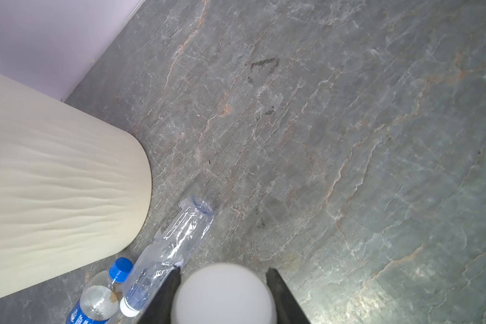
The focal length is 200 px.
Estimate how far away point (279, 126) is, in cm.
26.8
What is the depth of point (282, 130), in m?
0.27
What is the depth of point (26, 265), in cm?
19.5
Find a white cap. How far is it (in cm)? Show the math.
Position in the image: (218, 289)
Endpoints: (172, 307), (274, 307)
Size in the image = 274 - 172 = 102 px
Real size ~ 3.8 cm
Distance = focal length * real size / size in the image = 200 * 3.8 / 102 = 7.5 cm
